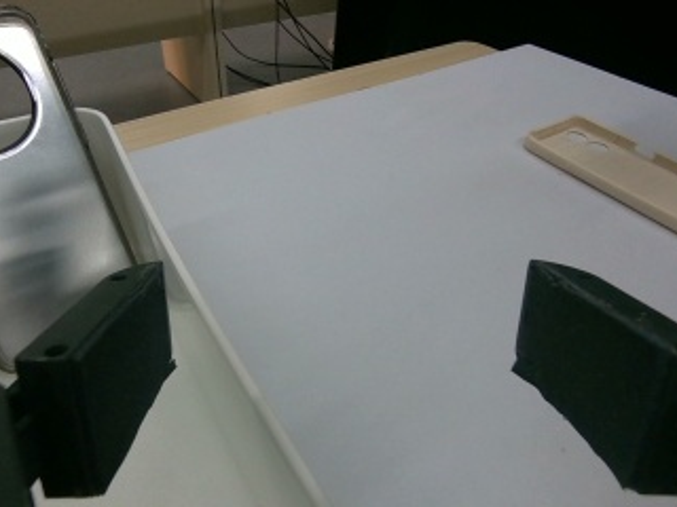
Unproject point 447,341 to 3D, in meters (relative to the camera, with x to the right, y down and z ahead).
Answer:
(0.060, 0.049, 0.260)

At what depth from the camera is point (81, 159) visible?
23.0 cm

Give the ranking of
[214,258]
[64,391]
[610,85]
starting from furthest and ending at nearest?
[610,85], [214,258], [64,391]

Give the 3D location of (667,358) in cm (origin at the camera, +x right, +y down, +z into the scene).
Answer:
(4.6, 1.5, 6.7)

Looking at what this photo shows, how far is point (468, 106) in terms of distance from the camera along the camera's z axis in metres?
0.48

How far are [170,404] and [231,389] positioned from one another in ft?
0.30

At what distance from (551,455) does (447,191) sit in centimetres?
20.8

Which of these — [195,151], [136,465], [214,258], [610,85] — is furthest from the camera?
[610,85]

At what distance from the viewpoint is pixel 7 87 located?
1918 mm

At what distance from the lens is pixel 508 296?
28.9 cm

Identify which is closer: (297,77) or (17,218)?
(17,218)

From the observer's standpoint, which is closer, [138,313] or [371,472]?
[138,313]

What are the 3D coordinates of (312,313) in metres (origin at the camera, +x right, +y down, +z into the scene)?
(-0.016, 0.035, 0.266)

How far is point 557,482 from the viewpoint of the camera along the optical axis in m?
0.21

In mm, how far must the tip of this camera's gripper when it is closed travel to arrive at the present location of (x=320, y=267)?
182

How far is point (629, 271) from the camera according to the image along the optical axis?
0.32 meters

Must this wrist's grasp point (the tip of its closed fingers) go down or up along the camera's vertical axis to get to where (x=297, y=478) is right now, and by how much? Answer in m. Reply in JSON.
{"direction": "down", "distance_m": 0.048}

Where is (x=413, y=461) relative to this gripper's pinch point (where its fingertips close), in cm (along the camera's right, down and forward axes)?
(3.2, 8.7, 9.5)

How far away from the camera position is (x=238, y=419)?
0.511 ft

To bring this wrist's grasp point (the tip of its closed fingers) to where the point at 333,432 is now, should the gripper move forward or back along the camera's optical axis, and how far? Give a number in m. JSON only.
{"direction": "forward", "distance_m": 0.102}

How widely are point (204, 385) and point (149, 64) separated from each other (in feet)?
7.58

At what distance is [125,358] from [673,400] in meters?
0.08

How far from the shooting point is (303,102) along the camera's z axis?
508 mm

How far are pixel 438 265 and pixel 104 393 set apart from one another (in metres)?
0.26

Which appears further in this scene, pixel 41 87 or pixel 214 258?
pixel 214 258

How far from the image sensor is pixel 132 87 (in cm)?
195.2

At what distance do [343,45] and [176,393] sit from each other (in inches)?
60.04
